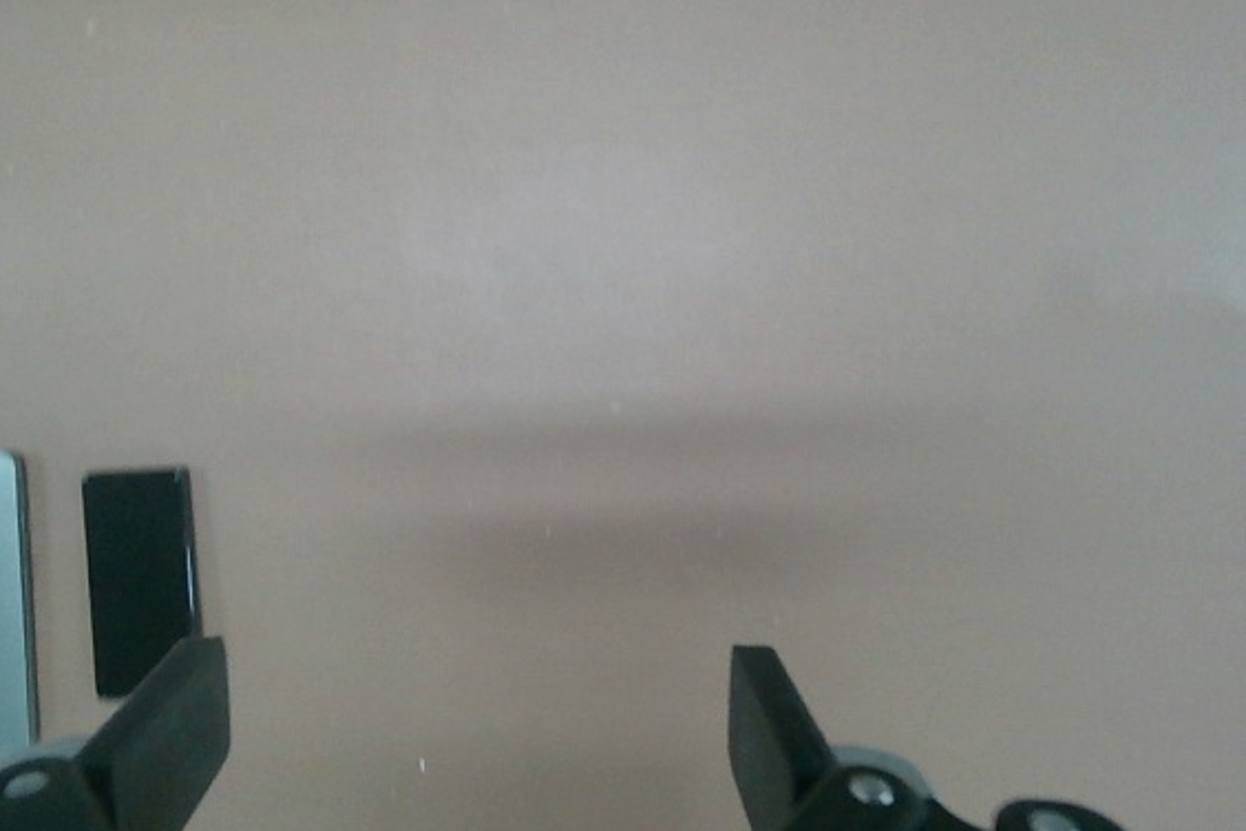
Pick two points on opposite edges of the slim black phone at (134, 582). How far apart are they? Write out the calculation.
Real size ≈ 7.4 cm
Endpoints: (89, 586), (194, 578)
Apparent size = sqrt((194 - 89)^2 + (586 - 578)^2) = 105 px
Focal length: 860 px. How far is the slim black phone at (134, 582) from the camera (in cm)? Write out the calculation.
Depth = focal length * real size / apparent size = 860 * 7.4 / 105 = 60.6 cm
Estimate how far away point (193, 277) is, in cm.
57.3
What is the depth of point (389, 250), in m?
0.567
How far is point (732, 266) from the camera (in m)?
0.559
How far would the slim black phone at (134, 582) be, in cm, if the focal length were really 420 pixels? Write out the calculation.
Depth = focal length * real size / apparent size = 420 * 7.4 / 105 = 29.6 cm
